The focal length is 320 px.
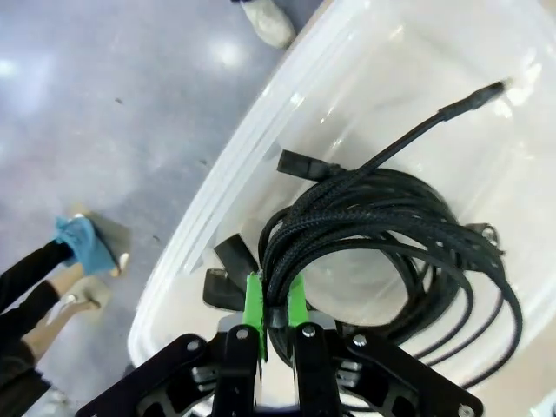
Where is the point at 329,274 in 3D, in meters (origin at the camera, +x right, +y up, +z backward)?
(0.045, -0.051, -0.264)

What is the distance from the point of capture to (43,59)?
112.2 cm

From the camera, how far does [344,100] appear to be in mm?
216

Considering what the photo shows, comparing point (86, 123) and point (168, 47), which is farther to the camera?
point (86, 123)

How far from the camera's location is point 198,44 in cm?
103.1

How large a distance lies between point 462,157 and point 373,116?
8.1 centimetres

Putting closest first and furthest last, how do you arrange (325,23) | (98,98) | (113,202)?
(325,23)
(98,98)
(113,202)

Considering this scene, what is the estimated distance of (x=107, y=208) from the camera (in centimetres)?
131.8

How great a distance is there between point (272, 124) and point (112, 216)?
1410 mm

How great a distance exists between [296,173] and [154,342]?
15.5cm

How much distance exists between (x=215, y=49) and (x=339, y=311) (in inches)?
41.92

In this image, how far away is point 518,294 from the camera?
168mm

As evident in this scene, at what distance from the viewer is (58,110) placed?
1.20m

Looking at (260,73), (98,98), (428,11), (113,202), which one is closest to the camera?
(428,11)

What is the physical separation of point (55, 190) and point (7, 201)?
538mm

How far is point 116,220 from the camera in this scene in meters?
1.33

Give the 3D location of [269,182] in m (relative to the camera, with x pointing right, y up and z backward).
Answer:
(-0.006, 0.024, -0.236)

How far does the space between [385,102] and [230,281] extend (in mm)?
179

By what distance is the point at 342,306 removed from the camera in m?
0.27

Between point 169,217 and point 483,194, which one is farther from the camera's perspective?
point 169,217

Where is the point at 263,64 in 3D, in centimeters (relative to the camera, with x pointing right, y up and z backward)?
(-4.8, 53.0, -102.6)

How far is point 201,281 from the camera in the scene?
246 mm
